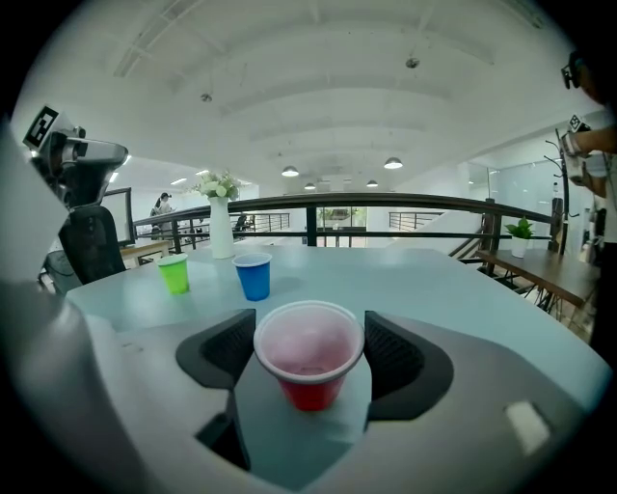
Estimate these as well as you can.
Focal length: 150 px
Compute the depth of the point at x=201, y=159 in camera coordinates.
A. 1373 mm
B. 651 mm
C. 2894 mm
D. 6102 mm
C. 2894 mm

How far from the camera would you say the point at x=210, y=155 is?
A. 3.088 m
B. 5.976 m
A. 3.088 m

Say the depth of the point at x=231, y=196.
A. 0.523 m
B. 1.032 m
A. 0.523 m

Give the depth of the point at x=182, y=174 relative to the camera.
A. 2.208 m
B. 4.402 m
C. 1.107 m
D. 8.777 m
B. 4.402 m

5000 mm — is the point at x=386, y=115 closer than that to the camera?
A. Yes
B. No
A. Yes

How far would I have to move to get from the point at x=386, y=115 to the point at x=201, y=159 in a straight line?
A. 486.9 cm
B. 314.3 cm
A. 486.9 cm

